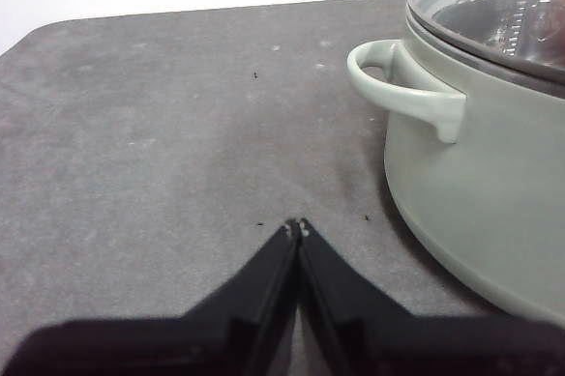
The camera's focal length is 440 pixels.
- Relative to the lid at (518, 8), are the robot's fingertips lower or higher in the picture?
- lower
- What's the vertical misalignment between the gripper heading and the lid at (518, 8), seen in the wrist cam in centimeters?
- up 5.3 centimetres
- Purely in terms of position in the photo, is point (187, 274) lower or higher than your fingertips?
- lower
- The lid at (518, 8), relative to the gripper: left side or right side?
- right
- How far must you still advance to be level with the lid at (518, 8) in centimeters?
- 21.7 centimetres
